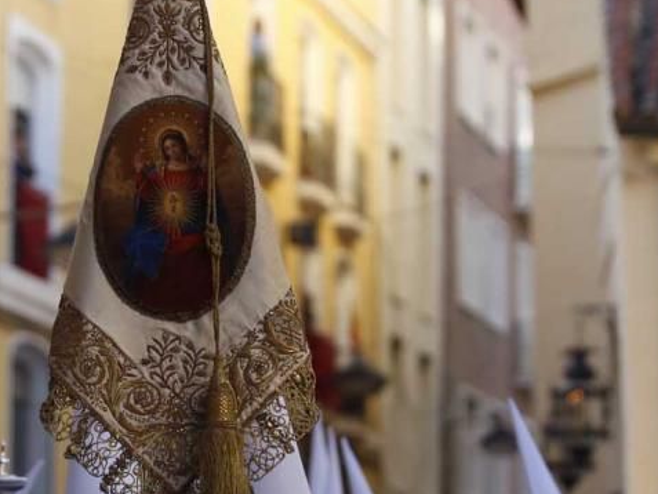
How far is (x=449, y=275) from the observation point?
41409mm

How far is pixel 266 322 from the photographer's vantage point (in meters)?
5.05

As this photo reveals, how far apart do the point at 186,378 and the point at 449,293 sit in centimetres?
3639

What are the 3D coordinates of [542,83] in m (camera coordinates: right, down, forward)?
(2.35, -1.80, 28.83)

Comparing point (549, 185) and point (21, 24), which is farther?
point (549, 185)

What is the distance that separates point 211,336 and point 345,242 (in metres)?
30.9

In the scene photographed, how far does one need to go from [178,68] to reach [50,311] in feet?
69.6

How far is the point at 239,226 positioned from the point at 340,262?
3077 centimetres

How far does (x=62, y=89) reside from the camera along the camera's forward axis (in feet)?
85.7

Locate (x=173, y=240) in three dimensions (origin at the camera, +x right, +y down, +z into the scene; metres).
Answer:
(-0.30, -0.01, 5.01)

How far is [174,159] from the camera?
5.01m

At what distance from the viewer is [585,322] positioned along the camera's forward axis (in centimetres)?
3393

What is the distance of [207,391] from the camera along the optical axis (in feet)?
16.3

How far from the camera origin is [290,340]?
507cm

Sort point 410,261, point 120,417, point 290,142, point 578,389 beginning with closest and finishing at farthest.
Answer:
point 120,417 → point 578,389 → point 290,142 → point 410,261

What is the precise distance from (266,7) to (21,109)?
7.57 metres

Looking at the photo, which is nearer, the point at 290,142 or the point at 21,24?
the point at 21,24

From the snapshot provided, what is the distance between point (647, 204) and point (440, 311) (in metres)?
22.8

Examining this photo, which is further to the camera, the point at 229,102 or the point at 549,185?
the point at 549,185

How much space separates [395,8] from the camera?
39.3m

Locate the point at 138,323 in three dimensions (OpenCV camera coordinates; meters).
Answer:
(-0.36, 0.15, 4.97)

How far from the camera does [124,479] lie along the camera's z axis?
4.92 metres

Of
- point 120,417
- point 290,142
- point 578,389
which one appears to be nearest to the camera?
point 120,417
